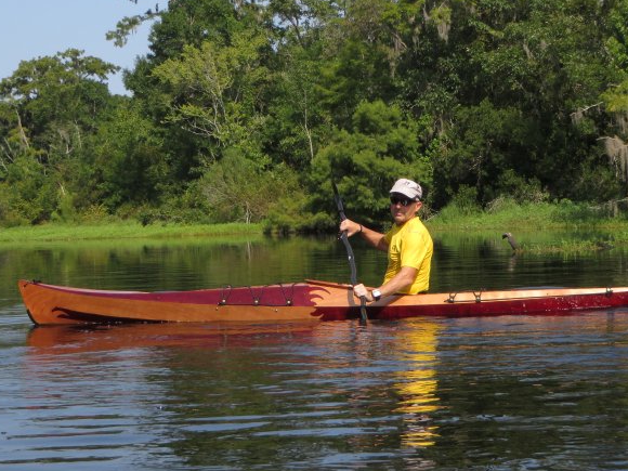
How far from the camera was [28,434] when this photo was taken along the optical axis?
909cm

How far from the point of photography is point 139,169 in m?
72.0

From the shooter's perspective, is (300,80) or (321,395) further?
(300,80)

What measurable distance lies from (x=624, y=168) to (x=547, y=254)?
35.5 ft

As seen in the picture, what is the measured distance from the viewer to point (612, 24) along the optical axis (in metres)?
42.7

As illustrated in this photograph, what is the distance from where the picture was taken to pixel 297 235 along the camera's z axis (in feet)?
176

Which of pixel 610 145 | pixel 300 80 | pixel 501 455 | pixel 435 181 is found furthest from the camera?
pixel 300 80

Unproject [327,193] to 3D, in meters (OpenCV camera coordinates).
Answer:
(0.63, -1.98, 53.04)

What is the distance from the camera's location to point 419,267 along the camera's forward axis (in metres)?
14.0

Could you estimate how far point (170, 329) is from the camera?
15054mm

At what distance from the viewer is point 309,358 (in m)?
12.4

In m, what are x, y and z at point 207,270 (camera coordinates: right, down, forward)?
(-2.78, 0.90, 29.71)

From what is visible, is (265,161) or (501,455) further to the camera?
(265,161)

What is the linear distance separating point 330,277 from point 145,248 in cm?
2346

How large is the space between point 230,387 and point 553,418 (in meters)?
3.36

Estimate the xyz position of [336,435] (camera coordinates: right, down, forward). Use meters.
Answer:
(0.17, 1.50, 8.54)

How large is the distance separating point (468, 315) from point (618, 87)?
86.5ft

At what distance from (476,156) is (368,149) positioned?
16.3 feet

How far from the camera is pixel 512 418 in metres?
8.88

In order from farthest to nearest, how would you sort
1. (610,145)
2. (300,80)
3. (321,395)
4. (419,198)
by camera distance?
1. (300,80)
2. (610,145)
3. (419,198)
4. (321,395)

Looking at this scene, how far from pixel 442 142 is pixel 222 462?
148 feet

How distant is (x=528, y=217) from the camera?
152ft

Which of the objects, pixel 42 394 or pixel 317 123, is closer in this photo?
pixel 42 394
